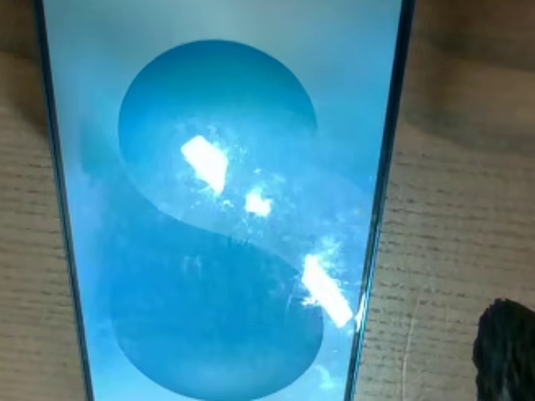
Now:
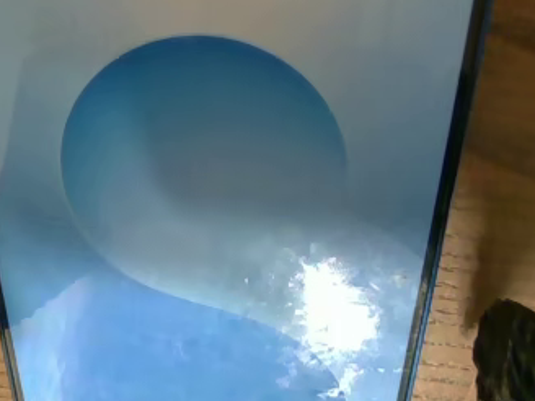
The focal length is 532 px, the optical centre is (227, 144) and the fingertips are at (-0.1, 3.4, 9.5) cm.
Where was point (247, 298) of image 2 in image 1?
[248, 228]
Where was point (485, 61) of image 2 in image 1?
[414, 59]
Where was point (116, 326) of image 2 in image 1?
[151, 248]
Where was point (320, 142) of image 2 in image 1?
[299, 114]
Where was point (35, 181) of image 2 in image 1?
[100, 141]
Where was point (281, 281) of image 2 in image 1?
[273, 215]
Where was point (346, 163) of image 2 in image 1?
[317, 129]
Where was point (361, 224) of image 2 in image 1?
[328, 172]
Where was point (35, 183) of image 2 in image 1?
[100, 143]
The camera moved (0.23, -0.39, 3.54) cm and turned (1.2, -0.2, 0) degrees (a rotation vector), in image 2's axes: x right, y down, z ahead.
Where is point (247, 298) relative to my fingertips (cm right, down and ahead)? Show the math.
In image 1: (248, 228)
Lens distortion: small
Without the rotation = (248, 228) rotated by (-1.2, 0.2, 0) degrees = (250, 239)
Disparity in y = 239 - 298 = -59 px
Pixels from centre = 239 - 144 = 95 px
Depth = (focal length * move down - pixels from centre * move ahead) / disparity = (532 * (-0.39) - 95 * 3.54) / (-59) = (-207.48 - 336.3) / (-59) = -543.78 / (-59) = 9.2 cm
Right of the camera = (x - centre x) * depth / focal length = (247 - 227) * 9.2 / 532 = 0.3 cm
Down from the camera = (y - centre y) * depth / focal length = (298 - 144) * 9.2 / 532 = 2.7 cm
Offset = (right, down, depth) - fingertips = (0.3, 2.7, 9.2) - (-0.1, 3.4, 9.5) = (0.4, -0.7, -0.3) cm
If I closed now, would that point be between the fingertips? yes
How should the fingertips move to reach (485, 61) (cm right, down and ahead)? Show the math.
In image 1: (414, 59)
Lens distortion: small
Without the rotation = (414, 59) rotated by (-1.2, 0.2, 0) degrees = (416, 70)
Disparity in x = 416 - 485 = -69 px
Pixels from centre = 416 - 227 = 189 px
Depth = (focal length * move right - pixels from centre * move ahead) / disparity = (532 * 0.23 - 189 * 3.54) / (-69) = (122.36 - 669.06) / (-69) = -546.7 / (-69) = 7.9 cm
Right of the camera = (x - centre x) * depth / focal length = (485 - 227) * 7.9 / 532 = 3.8 cm
Down from the camera = (y - centre y) * depth / focal length = (61 - 144) * 7.9 / 532 = -1.2 cm
Offset = (right, down, depth) - fingertips = (3.8, -1.2, 7.9) - (-0.1, 3.4, 9.5) = (3.9, -4.6, -1.6) cm
If I closed now, would that point be between the fingertips? no
